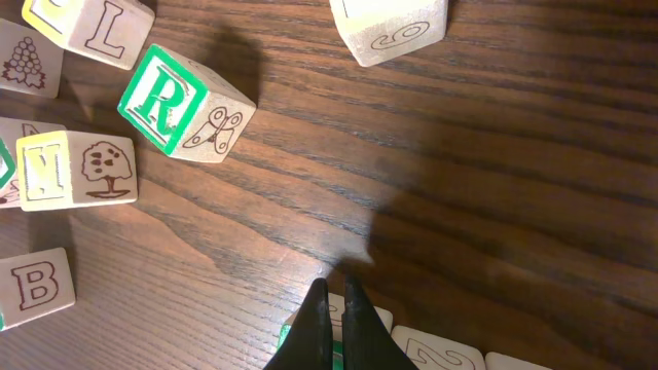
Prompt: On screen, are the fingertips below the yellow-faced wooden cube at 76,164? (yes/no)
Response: Yes.

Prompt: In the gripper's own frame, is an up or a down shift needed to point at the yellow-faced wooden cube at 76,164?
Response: It's up in the gripper's frame.

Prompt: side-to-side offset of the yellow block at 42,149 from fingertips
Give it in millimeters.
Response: Just about 112 millimeters to the left.

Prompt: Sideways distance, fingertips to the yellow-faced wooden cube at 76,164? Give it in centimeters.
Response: Close to 9.8 centimeters to the left.

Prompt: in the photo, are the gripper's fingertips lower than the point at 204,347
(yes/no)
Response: No.

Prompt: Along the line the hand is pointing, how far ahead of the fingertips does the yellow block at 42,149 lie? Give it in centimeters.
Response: Around 5.2 centimeters to go.

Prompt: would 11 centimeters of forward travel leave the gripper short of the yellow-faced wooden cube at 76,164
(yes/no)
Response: no

